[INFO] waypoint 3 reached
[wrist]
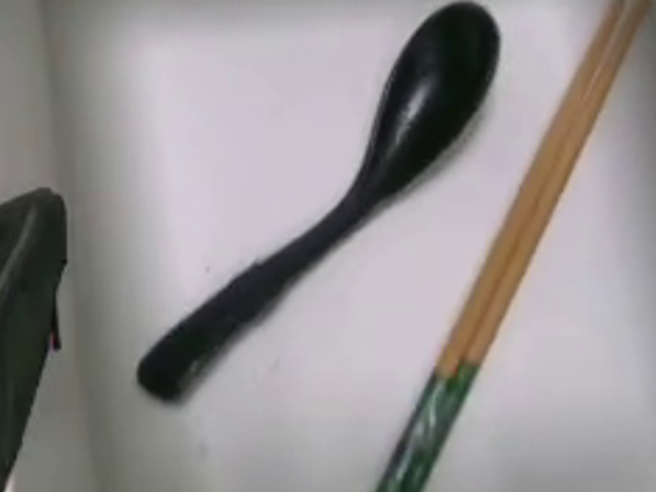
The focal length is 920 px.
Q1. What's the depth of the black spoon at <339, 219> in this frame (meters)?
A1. 0.311 m.

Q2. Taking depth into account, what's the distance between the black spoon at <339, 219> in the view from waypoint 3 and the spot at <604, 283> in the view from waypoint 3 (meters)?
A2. 0.096 m.

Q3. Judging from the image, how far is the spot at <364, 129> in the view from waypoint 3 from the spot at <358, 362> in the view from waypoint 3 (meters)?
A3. 0.081 m.

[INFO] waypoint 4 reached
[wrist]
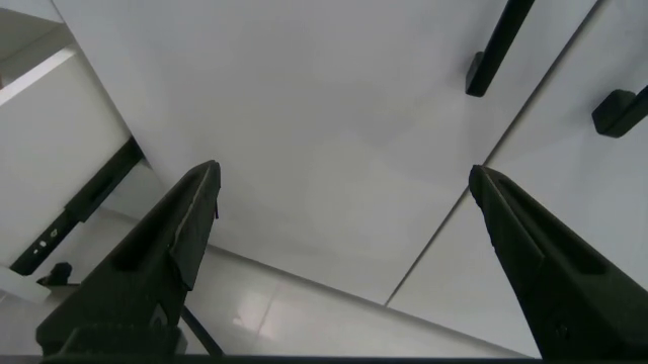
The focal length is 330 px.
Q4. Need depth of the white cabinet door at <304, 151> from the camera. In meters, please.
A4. 0.337 m.

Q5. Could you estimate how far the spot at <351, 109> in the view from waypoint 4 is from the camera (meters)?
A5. 0.276 m.

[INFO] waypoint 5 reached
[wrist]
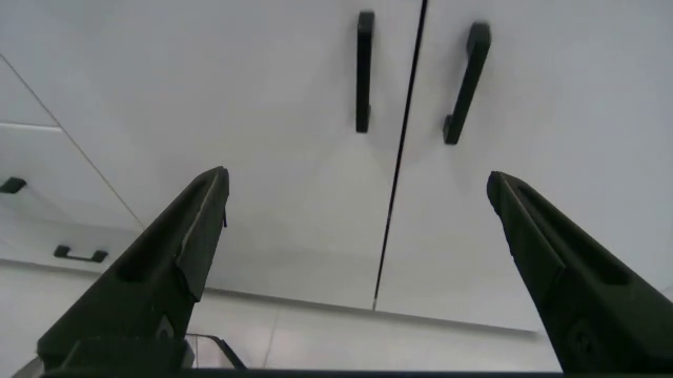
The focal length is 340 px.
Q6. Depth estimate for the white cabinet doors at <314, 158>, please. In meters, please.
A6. 0.375 m.

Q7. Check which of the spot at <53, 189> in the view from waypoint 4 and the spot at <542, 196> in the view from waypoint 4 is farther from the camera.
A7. The spot at <53, 189> in the view from waypoint 4.

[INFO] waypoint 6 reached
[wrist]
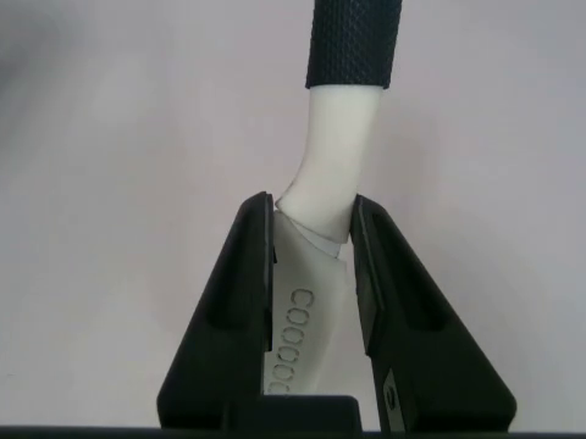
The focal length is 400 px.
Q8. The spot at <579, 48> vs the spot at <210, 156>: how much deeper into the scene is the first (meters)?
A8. 0.076 m.

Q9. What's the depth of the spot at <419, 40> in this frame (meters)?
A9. 0.346 m.

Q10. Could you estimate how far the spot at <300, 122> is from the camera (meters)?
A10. 0.307 m.

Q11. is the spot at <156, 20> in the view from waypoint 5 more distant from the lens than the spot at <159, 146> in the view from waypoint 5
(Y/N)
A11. N.

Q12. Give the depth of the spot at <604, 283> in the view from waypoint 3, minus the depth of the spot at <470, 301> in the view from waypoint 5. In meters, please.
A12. -0.267 m.

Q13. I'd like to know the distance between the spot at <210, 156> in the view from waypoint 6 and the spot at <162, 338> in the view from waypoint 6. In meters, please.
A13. 0.128 m.

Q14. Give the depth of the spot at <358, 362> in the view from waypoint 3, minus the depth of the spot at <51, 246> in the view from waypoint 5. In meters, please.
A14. -0.390 m.

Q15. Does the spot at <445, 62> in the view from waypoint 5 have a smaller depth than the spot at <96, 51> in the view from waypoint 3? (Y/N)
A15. Y.

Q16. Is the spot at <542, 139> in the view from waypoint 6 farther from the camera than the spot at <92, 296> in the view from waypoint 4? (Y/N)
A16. Y.

